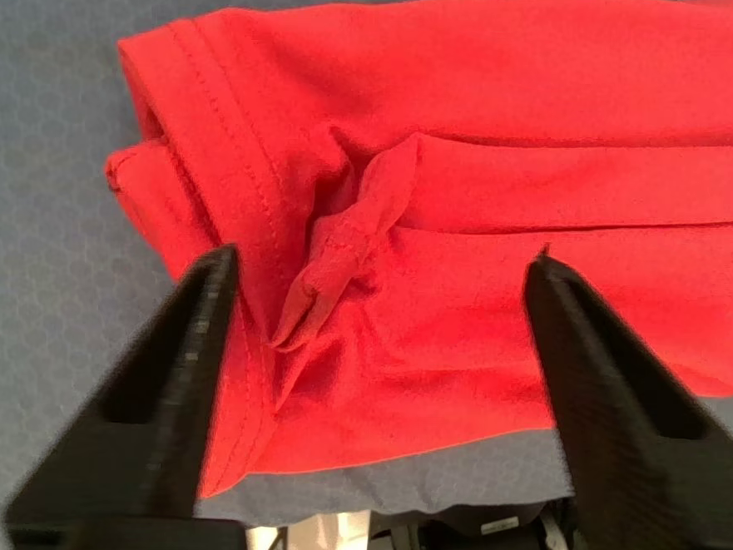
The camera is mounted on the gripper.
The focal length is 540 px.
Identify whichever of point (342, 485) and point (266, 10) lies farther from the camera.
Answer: Point (342, 485) is further.
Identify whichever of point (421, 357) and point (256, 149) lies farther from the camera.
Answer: Point (421, 357) is further.
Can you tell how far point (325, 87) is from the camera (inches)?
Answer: The camera is 6.6 inches from point (325, 87).
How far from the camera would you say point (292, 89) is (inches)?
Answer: 6.5 inches or so.
